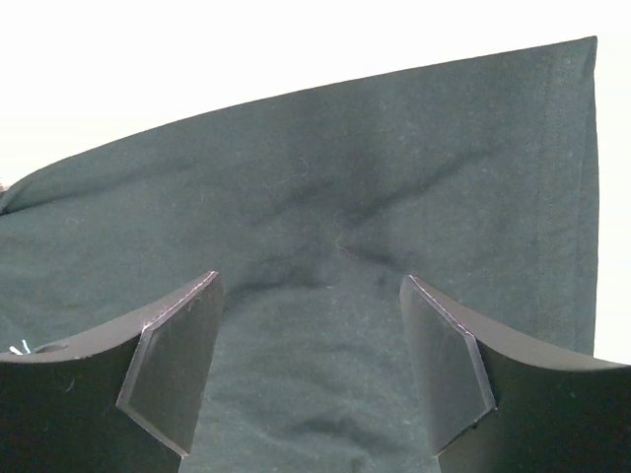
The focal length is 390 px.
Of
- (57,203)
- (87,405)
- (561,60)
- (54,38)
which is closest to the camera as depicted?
(87,405)

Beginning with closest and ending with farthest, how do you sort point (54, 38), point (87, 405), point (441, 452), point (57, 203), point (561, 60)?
point (87, 405) → point (441, 452) → point (561, 60) → point (54, 38) → point (57, 203)

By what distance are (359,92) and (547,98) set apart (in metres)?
0.109

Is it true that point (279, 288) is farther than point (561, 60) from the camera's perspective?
Yes

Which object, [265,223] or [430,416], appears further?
[265,223]

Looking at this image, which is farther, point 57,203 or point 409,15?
point 57,203

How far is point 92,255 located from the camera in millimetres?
305

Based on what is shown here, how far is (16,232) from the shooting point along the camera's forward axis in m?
0.314

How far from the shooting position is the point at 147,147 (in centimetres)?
27.5

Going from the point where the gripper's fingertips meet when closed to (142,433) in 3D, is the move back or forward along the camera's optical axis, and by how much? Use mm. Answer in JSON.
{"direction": "back", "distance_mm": 67}

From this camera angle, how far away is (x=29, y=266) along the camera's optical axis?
0.320m

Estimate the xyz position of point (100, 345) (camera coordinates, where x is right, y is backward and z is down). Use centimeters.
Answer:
(-4.3, -7.5, 2.2)

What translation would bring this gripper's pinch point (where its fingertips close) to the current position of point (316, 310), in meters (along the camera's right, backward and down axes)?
(0.003, -0.129, 0.036)

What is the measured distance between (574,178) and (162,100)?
26.9cm

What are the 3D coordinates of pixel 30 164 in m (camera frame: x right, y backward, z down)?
(-0.223, -0.297, -0.056)

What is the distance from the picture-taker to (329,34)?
9.25 inches

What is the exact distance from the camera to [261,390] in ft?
0.992

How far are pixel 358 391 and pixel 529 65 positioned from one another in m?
0.242

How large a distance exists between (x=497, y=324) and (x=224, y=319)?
0.234 meters

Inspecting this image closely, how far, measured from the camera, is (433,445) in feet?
0.358

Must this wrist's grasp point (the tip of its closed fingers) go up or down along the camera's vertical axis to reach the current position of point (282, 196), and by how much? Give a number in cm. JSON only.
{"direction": "up", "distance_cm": 4.5}

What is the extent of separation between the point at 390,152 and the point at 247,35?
4.62 inches

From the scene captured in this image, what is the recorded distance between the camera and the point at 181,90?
261 mm

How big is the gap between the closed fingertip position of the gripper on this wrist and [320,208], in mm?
117

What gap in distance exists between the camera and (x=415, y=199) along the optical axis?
24.7 cm

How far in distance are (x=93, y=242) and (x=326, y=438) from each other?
239mm

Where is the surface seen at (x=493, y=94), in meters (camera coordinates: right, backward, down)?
(0.103, -0.225, -0.083)
